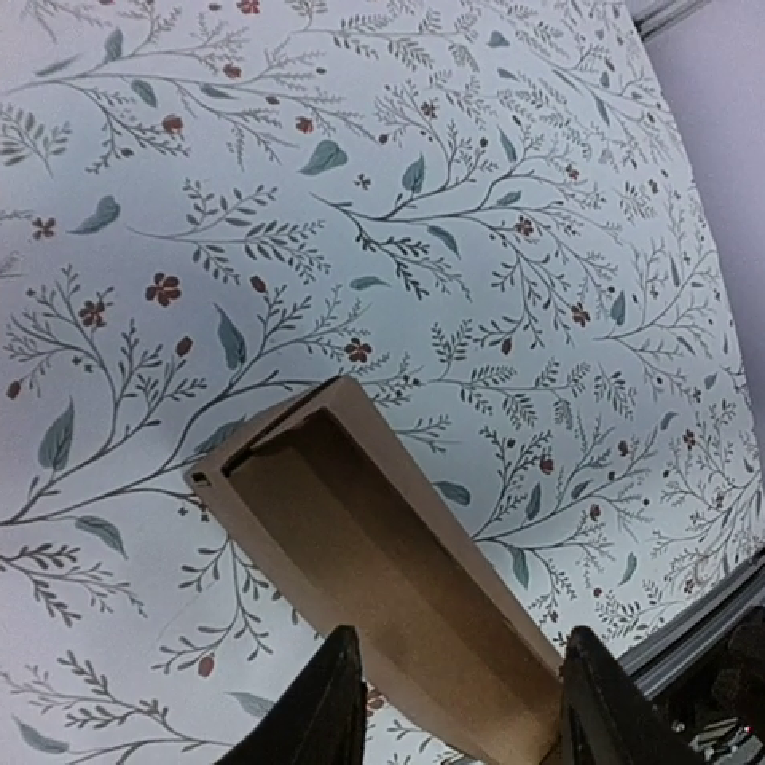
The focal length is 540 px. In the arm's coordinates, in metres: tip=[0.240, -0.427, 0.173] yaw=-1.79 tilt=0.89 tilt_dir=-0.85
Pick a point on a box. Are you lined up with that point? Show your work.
Box: pixel (316, 486)
Going straight down, the gripper lands at: (312, 593)
Offset right in the picture ≈ 0.000 m
Offset up in the picture ≈ 0.034 m
Picture right, in the arm's axes = (cos(yaw), sin(yaw)) = (cos(-1.79), sin(-1.79)) = (-0.217, -0.976)
Picture up, in the arm's axes = (-sin(yaw), cos(yaw)) = (0.976, -0.217)
Move = offset right × picture right + offset up × picture up = 0.000 × (-0.217, -0.976) + 0.034 × (0.976, -0.217) = (0.033, -0.007) m
Target = tip + move = (0.240, -0.427) + (0.033, -0.007) = (0.273, -0.434) m
Distance to move = √(0.033² + (-0.007)²) = 0.034 m
Lined up (within 0.02 m)? 0.034 ≥ 0.02, so no
